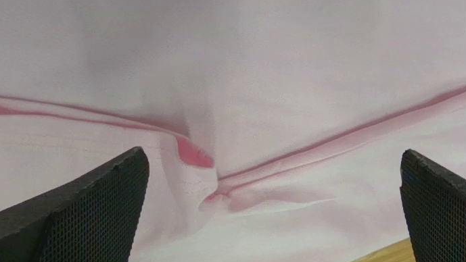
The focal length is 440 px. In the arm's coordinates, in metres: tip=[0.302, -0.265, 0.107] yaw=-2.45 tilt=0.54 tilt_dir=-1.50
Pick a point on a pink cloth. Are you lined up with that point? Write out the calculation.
Pink cloth: at (255, 2)
Going straight down, the gripper lands at: (215, 65)
Gap right in the image ~ 0.023 m
Gap up in the image ~ 0.032 m
Image right, in the arm's axes = (cos(yaw), sin(yaw)) = (cos(-2.45), sin(-2.45)) = (-0.770, -0.638)
Image up, in the arm's axes = (-sin(yaw), cos(yaw)) = (0.638, -0.770)
Move = gap right * image right + gap up * image up = 0.023 * (-0.770, -0.638) + 0.032 * (0.638, -0.770) = (0.003, -0.039) m
New position = tip + move = (0.302, -0.265) + (0.003, -0.039) = (0.305, -0.304) m
Length of the move = sqrt(0.003**2 + (-0.039)**2) = 0.039 m
Lined up (within 0.02 m)? 0.039 >= 0.02, so no
